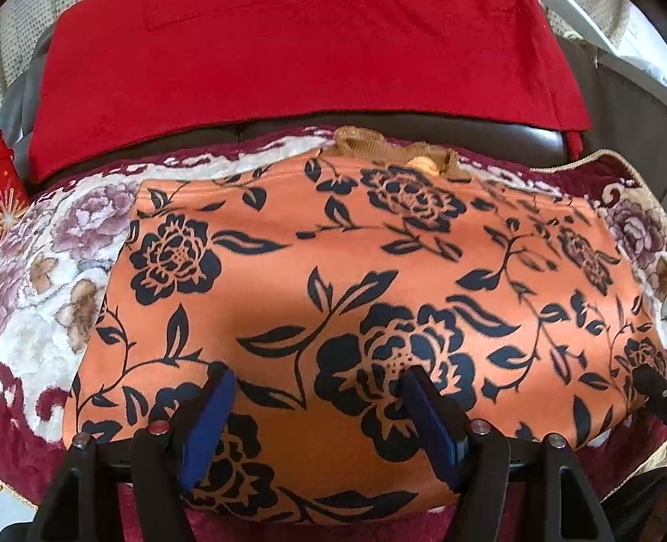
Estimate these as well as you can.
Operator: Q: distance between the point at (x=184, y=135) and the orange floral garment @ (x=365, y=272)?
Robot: 0.413 m
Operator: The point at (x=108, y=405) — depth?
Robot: 0.102 m
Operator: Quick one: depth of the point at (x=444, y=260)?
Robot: 0.150 m
